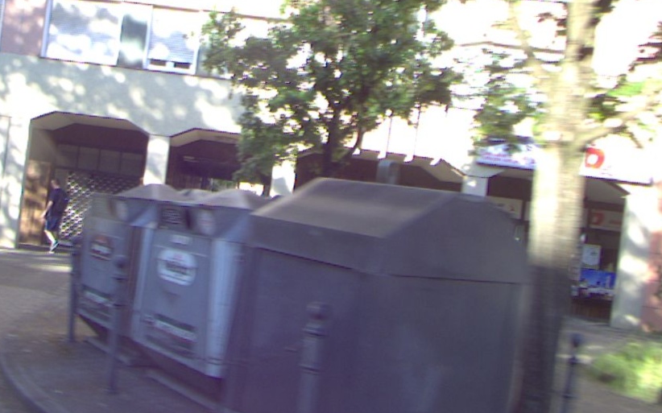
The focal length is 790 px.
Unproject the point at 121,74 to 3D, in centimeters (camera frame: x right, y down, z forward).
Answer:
(-521, -316, 1919)

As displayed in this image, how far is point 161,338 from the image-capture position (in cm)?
561

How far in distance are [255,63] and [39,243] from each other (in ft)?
35.6

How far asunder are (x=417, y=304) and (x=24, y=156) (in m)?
16.2

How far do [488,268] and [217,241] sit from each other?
6.20 ft

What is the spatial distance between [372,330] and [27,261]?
14139 mm

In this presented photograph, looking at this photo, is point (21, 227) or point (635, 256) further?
point (635, 256)

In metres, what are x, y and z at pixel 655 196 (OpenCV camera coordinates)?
(7.48, -0.22, 20.42)

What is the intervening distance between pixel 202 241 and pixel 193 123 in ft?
45.2

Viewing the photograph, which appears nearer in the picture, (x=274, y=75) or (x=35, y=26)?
(x=274, y=75)

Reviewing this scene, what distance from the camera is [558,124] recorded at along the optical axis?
6.76m

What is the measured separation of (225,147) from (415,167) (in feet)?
17.0

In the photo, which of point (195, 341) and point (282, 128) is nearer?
point (195, 341)

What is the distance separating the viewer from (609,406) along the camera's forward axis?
922 cm

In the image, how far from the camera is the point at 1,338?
8.05 meters

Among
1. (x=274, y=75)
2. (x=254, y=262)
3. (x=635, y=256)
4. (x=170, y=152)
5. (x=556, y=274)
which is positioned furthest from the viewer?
(x=170, y=152)

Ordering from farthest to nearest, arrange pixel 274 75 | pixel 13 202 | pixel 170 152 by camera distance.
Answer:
pixel 170 152
pixel 13 202
pixel 274 75

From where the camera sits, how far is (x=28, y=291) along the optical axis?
12.1m

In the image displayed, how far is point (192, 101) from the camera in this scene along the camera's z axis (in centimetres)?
1933

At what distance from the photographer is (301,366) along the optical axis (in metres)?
4.99

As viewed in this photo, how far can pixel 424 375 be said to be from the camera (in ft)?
16.6

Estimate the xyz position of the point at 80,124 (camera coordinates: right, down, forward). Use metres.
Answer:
(-6.87, -2.19, 21.00)

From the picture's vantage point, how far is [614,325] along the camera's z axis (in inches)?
808
